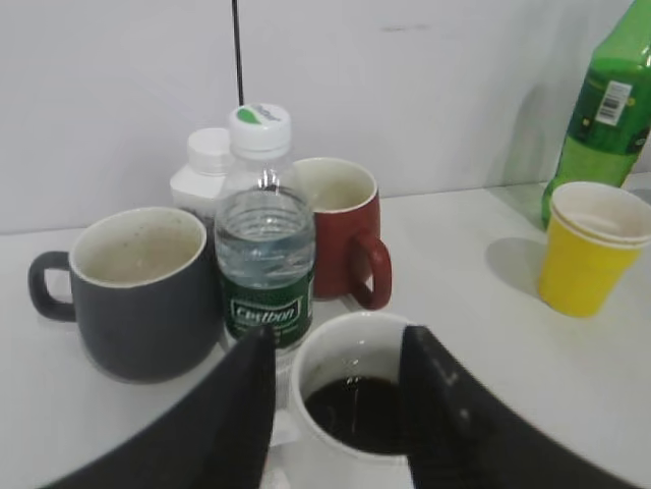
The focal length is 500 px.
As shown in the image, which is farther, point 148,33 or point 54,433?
point 148,33

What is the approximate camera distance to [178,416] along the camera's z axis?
0.08 m

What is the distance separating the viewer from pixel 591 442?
300 mm

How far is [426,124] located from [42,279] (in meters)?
0.34

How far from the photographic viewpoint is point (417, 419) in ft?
0.33

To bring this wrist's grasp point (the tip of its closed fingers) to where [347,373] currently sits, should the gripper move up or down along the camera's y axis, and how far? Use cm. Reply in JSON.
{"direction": "down", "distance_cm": 4.7}

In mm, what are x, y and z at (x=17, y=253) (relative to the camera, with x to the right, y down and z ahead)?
(-255, 22, 418)

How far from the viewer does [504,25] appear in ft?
1.42

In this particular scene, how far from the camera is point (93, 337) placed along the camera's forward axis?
301 mm

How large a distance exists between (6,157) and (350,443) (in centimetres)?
34.4

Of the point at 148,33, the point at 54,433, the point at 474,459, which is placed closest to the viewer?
the point at 474,459

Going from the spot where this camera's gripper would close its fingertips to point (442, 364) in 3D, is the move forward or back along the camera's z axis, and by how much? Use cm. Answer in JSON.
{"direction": "back", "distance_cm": 2.3}

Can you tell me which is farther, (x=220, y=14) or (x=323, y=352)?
(x=220, y=14)

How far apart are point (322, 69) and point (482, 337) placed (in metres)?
0.25

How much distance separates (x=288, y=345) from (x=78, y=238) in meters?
0.14

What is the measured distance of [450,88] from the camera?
17.86 inches

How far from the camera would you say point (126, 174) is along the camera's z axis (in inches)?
17.01

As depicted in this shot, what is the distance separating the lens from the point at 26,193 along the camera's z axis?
0.42m

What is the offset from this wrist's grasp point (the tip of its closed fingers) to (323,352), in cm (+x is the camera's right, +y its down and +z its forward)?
(-0.4, 3.0, 14.0)

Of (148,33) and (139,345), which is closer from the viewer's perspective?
(139,345)

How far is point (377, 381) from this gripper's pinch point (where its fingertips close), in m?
0.18

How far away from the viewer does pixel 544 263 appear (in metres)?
0.39

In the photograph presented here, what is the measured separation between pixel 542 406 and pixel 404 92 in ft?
0.90

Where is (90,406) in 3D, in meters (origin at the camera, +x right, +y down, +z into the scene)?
(-0.143, 0.109, 0.306)

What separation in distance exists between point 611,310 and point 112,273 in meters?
0.37

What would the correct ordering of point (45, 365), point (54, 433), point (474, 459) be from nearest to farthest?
point (474, 459) < point (54, 433) < point (45, 365)

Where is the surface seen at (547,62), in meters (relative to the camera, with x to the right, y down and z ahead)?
(0.202, -0.149, 0.460)
